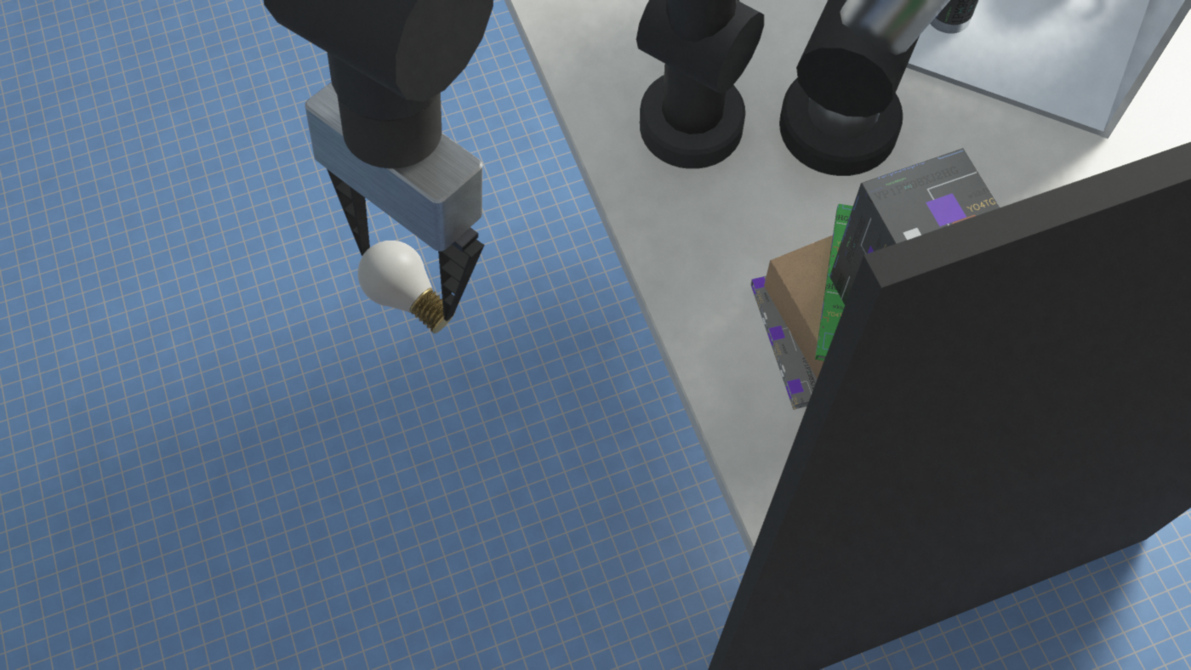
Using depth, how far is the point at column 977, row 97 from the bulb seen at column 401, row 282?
2.5 ft
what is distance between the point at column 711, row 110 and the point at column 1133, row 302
1.9 ft
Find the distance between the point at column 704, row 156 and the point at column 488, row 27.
4.3 ft
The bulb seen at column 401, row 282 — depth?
3.1 ft
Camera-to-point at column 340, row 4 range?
2.1 ft
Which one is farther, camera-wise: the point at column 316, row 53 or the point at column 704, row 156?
the point at column 316, row 53
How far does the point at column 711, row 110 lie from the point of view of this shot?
4.2 ft
